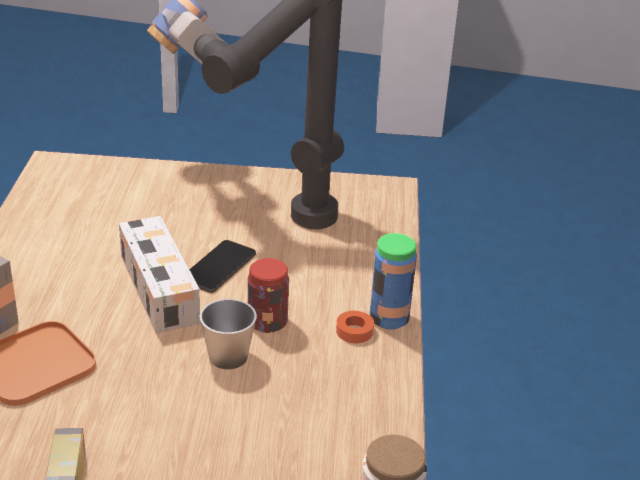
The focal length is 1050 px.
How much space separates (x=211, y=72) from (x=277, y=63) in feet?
9.61

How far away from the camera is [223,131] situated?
405.7cm

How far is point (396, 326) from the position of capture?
167.0 centimetres

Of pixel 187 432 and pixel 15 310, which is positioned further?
pixel 15 310

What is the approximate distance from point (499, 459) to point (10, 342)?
1.46m

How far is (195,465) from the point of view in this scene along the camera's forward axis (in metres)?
1.42

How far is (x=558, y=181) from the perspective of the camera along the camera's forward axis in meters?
3.85

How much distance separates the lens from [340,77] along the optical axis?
4.51 meters

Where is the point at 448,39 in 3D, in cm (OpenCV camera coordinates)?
(47.4, -74.0, 386.7)

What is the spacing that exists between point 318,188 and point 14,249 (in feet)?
1.78

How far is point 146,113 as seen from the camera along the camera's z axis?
4153 millimetres

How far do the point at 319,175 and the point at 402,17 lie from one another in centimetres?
210.7

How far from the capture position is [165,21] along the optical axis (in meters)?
1.90

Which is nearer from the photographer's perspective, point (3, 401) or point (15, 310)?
point (3, 401)

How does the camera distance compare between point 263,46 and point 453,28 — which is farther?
point 453,28

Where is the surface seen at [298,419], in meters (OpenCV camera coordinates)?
(-0.031, 0.257, 1.498)

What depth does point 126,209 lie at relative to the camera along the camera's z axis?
1.94 m

